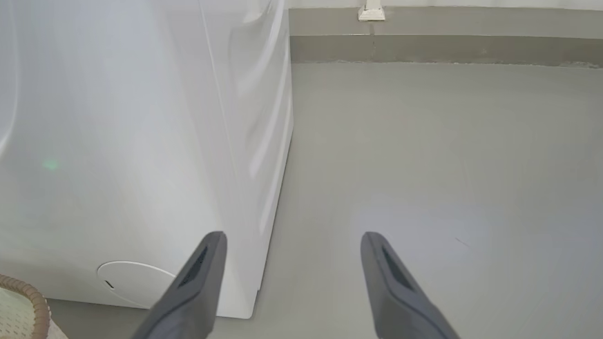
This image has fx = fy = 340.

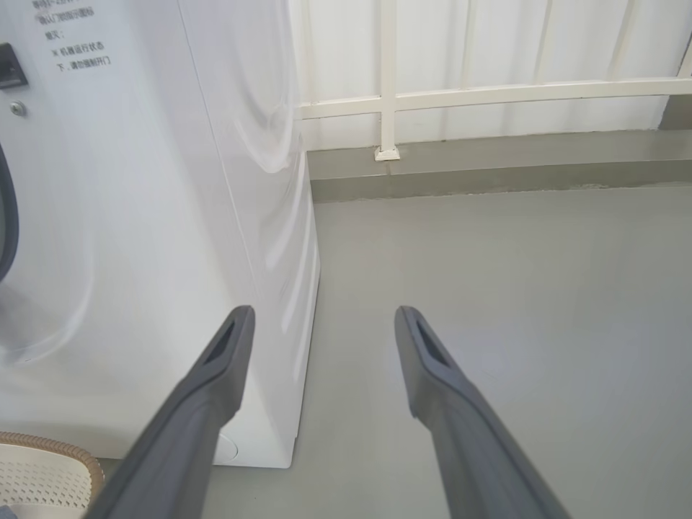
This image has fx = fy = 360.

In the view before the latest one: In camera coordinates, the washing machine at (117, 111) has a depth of 19 cm.
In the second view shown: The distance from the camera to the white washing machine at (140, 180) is 18 cm.
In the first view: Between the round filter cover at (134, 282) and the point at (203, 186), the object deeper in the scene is the round filter cover at (134, 282).
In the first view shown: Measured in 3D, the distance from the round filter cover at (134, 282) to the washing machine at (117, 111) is 21 cm.
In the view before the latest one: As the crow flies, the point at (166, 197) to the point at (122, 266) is 12 cm.
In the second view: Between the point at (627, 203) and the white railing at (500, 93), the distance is 39 cm.
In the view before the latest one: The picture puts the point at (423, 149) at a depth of 62 cm.
